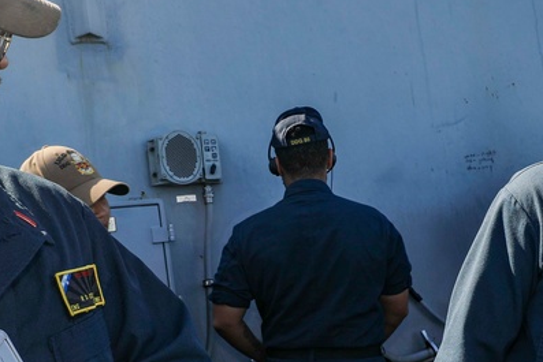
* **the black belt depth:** 9.3 feet.
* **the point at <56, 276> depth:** 4.5 feet.
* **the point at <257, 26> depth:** 10.5 feet.
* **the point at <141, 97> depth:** 10.1 feet.
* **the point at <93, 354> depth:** 4.6 feet.
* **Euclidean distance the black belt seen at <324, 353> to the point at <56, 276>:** 5.1 feet.
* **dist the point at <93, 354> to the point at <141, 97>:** 6.0 feet.
